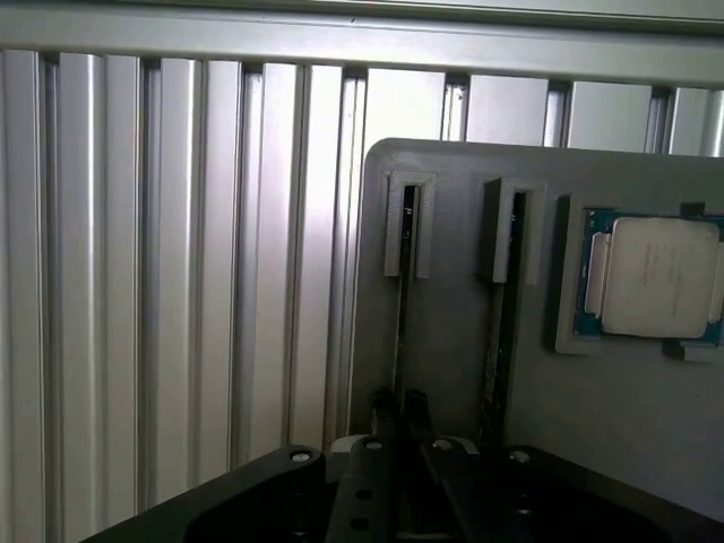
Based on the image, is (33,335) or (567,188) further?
(33,335)

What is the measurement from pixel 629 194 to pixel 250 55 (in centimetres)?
15.4

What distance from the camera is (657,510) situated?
3.09 inches

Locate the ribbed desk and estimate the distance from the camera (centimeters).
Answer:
(170, 294), 18.6 centimeters

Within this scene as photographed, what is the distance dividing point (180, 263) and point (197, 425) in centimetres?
7.1

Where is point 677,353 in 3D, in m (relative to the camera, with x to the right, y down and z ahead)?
(0.119, 0.029, 0.166)

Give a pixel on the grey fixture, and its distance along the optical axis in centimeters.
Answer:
(453, 192), 16.7 centimeters

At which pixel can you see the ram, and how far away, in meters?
(403,322), 0.172 meters

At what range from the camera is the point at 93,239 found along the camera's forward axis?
18.4 cm

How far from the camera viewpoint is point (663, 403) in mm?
172

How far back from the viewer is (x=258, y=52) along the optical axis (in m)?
0.174

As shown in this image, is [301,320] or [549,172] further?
[301,320]

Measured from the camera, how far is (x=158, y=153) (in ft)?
0.597

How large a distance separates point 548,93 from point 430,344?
4.28 inches

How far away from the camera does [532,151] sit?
0.545 feet

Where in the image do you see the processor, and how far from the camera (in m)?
[656,277], 0.155 m

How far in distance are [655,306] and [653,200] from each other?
0.039 meters

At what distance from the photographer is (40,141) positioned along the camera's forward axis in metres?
0.180

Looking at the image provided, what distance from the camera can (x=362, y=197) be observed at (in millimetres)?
170

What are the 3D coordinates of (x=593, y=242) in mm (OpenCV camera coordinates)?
(82, -12, 157)
